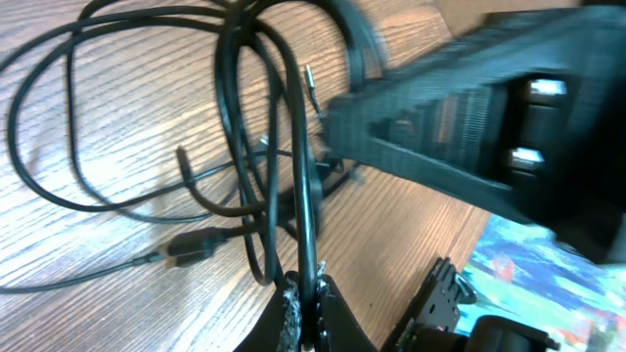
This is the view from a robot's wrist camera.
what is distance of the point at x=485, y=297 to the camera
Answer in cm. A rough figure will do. 107
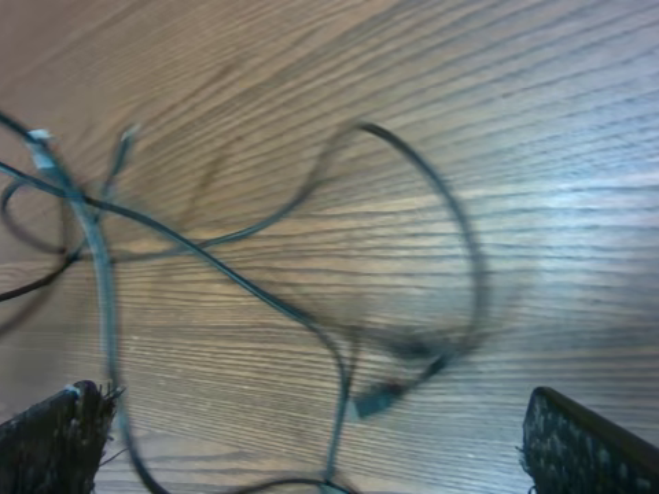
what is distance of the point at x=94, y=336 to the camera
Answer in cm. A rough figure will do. 42
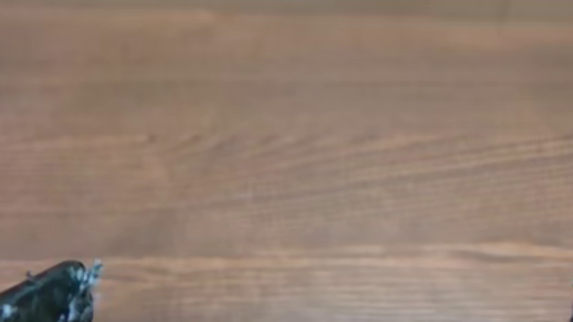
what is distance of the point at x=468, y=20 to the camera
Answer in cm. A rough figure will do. 60
